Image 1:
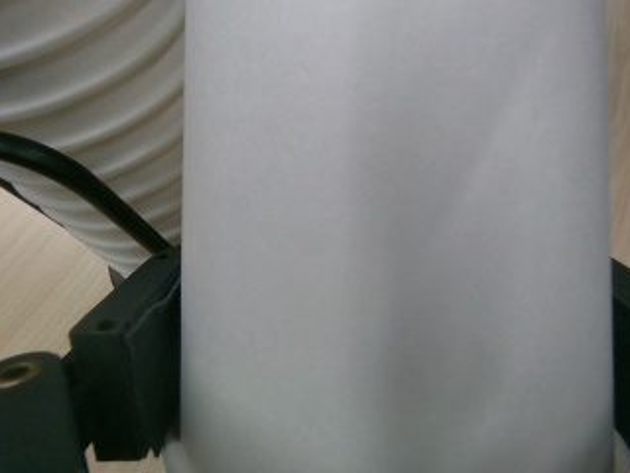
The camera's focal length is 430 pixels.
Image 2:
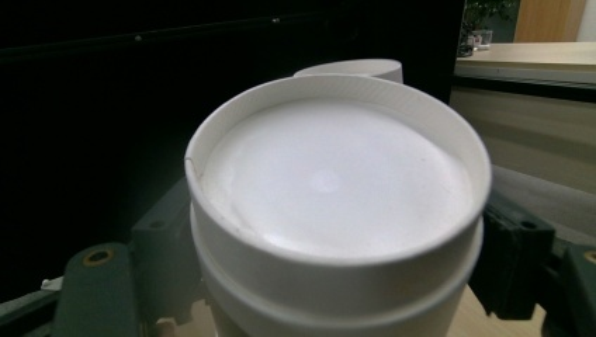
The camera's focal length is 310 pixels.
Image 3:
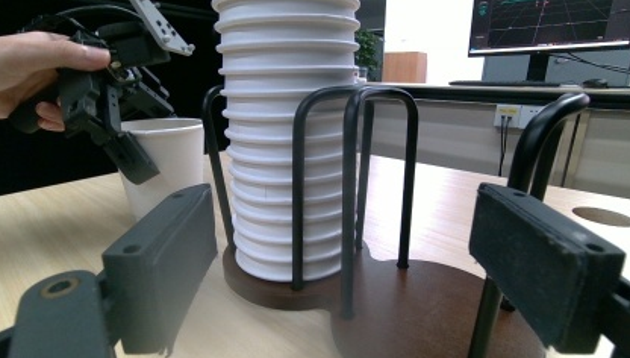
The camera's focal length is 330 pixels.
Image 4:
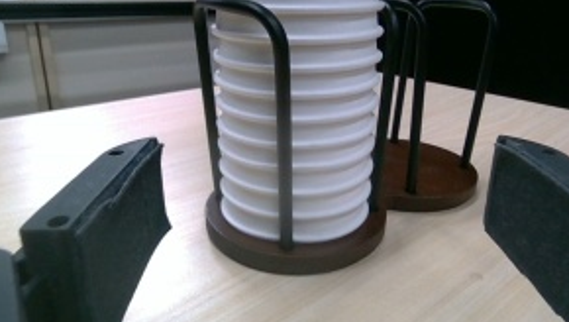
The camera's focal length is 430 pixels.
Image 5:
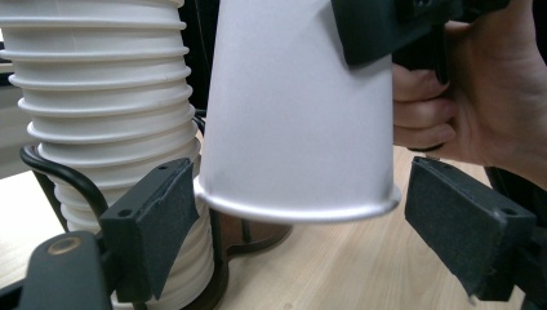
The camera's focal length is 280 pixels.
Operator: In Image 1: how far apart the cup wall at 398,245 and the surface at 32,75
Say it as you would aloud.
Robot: ten centimetres
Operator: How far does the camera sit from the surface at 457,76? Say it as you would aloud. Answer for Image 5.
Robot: seventeen centimetres
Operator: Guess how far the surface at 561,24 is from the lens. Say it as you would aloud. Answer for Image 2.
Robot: two hundred eighty-three centimetres
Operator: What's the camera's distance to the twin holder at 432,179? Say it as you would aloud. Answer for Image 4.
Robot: thirty centimetres
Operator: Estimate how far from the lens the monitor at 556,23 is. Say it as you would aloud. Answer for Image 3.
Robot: one hundred forty centimetres
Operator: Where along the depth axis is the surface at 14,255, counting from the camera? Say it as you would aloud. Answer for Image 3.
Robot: twenty-six centimetres
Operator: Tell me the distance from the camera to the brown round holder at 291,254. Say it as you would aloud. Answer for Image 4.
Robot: twenty-two centimetres
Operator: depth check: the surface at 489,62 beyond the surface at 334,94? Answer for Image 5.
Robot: yes
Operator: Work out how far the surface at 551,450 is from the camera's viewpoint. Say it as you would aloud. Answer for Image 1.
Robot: six centimetres
